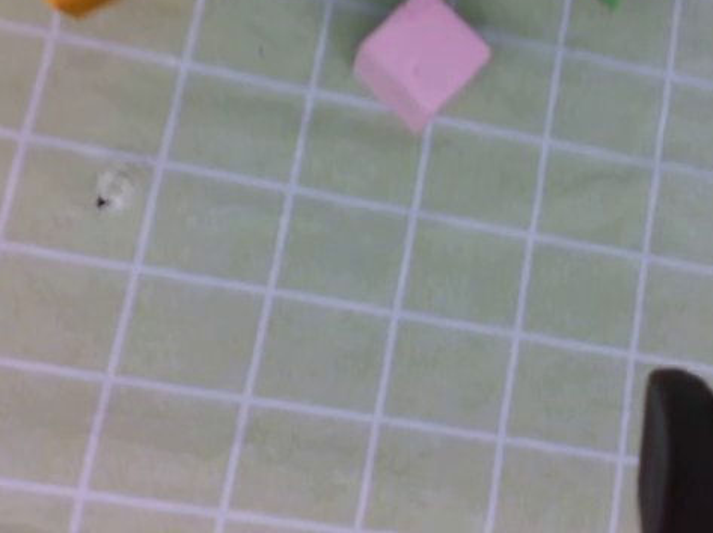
How far is the pink cube from me, looking through this camera? [cm] Answer: Approximately 32.8 centimeters
For a two-finger grasp, how wide is the pink cube? [cm] Answer: Approximately 4.4 centimeters
